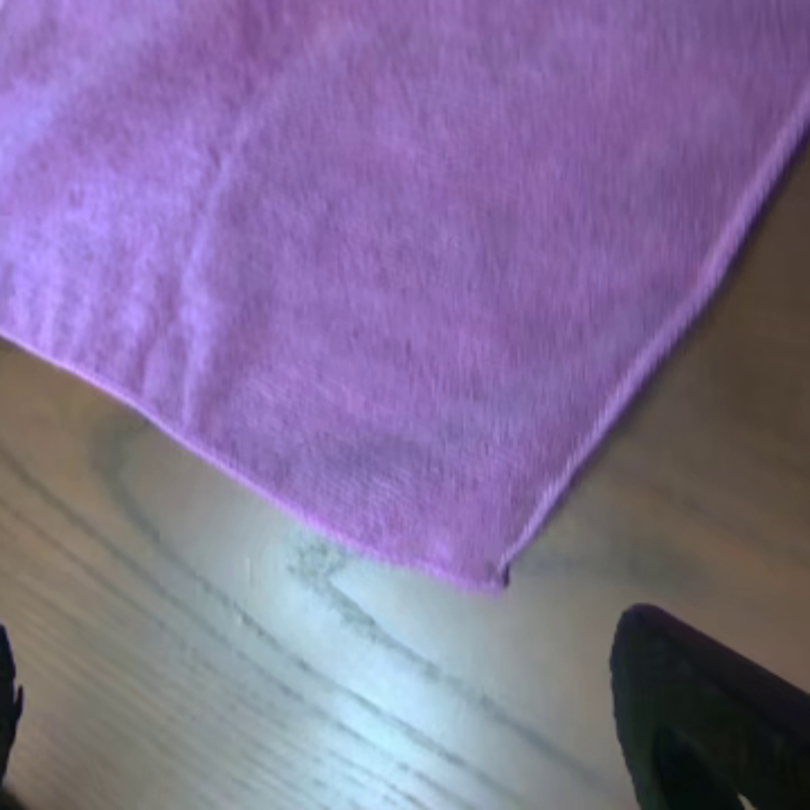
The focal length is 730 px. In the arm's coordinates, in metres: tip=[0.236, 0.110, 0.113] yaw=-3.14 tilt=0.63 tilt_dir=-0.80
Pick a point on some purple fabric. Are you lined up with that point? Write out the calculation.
Purple fabric: pixel (356, 221)
Going straight down, the gripper lands at: (499, 532)
Gap right in the picture ~ -0.043 m
Gap up in the picture ~ 0.093 m
Picture right, in the arm's axes = (cos(yaw), sin(yaw)) = (cos(-3.14), sin(-3.14)) = (-1.000, -0.002)
Picture up, in the arm's axes = (-sin(yaw), cos(yaw)) = (0.002, -1.000)
Move = gap right * picture right + gap up * picture up = -0.043 * (-1.000, -0.002) + 0.093 * (0.002, -1.000) = (0.043, -0.093) m
Target = tip + move = (0.236, 0.110) + (0.043, -0.093) = (0.279, 0.017) m
Distance to move = sqrt(0.043**2 + (-0.093)**2) = 0.102 m
Lined up (within 0.02 m)? 0.102 >= 0.02, so no
